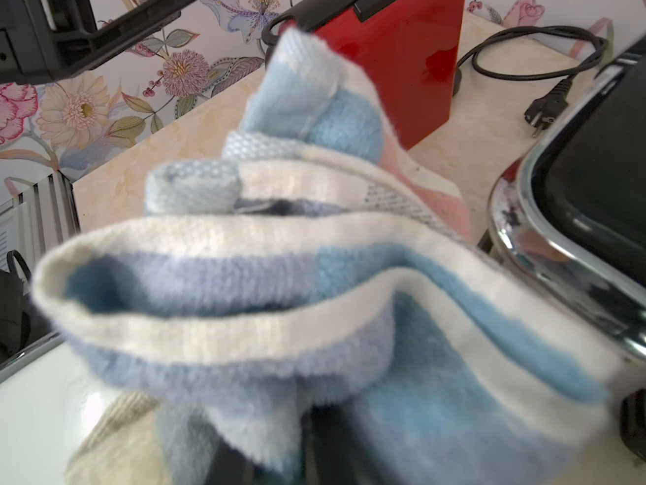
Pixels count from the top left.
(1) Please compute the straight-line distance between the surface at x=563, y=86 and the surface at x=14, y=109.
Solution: The straight-line distance between the surface at x=563, y=86 and the surface at x=14, y=109 is 30.1 inches.
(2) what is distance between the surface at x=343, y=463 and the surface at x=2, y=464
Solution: In the real scene, the surface at x=343, y=463 and the surface at x=2, y=464 are separated by 6.2 inches, point to point.
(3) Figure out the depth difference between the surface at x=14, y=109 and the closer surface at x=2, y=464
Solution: From the camera, the surface at x=14, y=109 is more distant than the surface at x=2, y=464 by 12.1 inches.
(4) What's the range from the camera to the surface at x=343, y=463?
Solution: The depth of the surface at x=343, y=463 is 2.6 inches.
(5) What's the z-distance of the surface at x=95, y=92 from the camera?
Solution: In this image, the depth of the surface at x=95, y=92 is roughly 19.3 inches.
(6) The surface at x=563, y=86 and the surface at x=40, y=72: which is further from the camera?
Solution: Ranking the surface at x=563, y=86 and the surface at x=40, y=72 by depth, the farther comes out as the surface at x=563, y=86.
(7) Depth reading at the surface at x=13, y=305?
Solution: In camera coordinates, the surface at x=13, y=305 has a depth of 11.0 inches.
